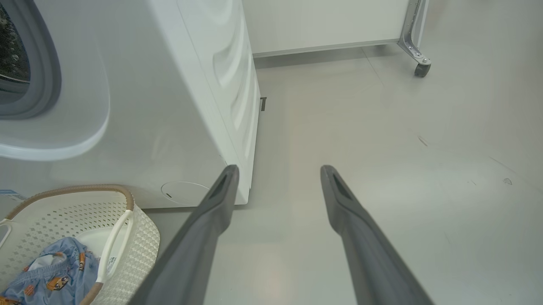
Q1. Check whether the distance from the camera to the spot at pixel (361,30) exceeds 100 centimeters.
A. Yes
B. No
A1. B

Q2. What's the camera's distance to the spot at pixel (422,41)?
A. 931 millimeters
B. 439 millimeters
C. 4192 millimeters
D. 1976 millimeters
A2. A

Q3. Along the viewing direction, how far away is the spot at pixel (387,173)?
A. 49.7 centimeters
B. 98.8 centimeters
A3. A

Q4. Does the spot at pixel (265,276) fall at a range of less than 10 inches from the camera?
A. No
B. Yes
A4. A

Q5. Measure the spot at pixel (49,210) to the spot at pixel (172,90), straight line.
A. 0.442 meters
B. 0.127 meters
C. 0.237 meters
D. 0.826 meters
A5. A

